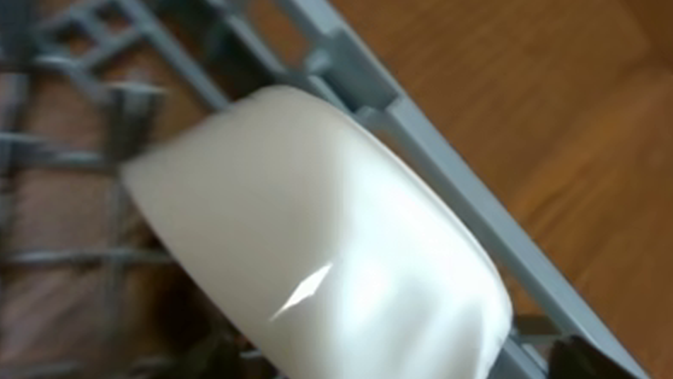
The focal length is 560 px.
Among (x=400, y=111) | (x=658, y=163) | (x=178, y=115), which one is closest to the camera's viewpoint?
(x=400, y=111)

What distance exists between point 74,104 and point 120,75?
2.1 cm

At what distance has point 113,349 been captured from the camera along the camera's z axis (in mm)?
216

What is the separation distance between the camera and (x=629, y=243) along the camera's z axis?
33.9cm

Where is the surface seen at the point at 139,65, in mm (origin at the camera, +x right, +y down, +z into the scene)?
(-81, -51, 235)

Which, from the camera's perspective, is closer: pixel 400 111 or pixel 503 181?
pixel 400 111

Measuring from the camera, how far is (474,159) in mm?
305

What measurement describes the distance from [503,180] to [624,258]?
102mm

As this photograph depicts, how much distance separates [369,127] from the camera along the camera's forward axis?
18.8 centimetres

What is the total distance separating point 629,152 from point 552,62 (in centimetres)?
8.3

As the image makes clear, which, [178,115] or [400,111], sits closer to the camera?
[400,111]

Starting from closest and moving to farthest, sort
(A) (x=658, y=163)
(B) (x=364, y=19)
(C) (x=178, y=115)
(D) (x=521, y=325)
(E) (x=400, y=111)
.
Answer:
(E) (x=400, y=111), (D) (x=521, y=325), (C) (x=178, y=115), (B) (x=364, y=19), (A) (x=658, y=163)

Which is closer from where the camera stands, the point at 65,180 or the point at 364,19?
the point at 65,180

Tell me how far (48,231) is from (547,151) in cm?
26.3

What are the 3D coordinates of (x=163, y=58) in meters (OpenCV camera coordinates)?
(-0.072, -0.055, 0.237)

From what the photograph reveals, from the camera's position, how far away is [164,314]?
225 millimetres

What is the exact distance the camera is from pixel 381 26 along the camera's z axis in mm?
302

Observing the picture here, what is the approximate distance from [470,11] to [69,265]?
254 mm

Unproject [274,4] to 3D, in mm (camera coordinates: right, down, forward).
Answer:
(-19, -59, 176)

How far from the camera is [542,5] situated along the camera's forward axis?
0.358 m

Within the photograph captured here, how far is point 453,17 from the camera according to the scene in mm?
324

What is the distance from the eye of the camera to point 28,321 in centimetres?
20.8

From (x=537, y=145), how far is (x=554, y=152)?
0.014 metres
